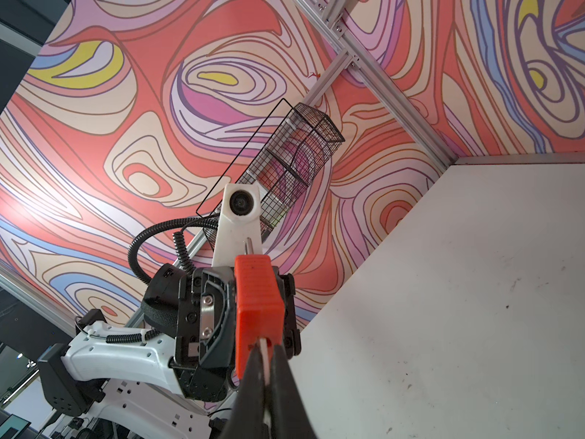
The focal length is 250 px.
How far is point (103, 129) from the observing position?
1.890 ft

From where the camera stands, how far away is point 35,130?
0.548 metres

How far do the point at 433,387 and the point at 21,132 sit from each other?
3.274 feet

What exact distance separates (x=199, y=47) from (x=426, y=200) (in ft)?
2.198

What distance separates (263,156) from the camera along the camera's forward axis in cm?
61.9

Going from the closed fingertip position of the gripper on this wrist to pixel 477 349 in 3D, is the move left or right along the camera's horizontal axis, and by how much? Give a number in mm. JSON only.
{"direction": "right", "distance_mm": 258}

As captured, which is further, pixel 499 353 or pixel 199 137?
pixel 199 137

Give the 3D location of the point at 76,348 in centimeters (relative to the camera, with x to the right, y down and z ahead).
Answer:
(-29.7, 16.6, 30.4)

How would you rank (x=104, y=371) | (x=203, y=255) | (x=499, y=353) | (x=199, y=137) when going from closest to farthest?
(x=104, y=371)
(x=499, y=353)
(x=199, y=137)
(x=203, y=255)

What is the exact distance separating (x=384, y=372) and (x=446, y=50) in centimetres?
55.6

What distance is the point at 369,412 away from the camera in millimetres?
408

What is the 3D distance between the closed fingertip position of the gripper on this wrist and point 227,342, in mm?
58

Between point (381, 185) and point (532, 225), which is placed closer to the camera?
point (532, 225)

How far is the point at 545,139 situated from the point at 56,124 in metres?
1.051

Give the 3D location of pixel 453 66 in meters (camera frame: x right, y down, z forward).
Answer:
(0.305, -0.275, 0.511)

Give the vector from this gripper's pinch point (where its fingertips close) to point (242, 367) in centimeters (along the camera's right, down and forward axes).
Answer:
(-0.9, 1.0, 1.1)

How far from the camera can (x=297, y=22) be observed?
0.613 m

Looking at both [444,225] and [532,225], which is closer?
[532,225]

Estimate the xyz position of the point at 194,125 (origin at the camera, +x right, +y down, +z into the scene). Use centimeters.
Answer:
(-26.0, -23.0, 61.3)

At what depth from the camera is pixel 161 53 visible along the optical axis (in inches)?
22.49

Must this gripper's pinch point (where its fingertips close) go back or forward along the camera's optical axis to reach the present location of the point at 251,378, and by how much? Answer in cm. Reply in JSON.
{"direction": "back", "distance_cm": 1.9}

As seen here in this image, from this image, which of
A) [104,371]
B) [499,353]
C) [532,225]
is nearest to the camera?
[104,371]

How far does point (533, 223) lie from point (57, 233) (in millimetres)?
1032

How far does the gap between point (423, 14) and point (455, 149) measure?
33.5 centimetres

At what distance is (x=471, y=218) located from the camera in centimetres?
51.7

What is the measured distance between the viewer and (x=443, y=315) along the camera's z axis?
0.427m

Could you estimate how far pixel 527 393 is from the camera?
0.302 metres
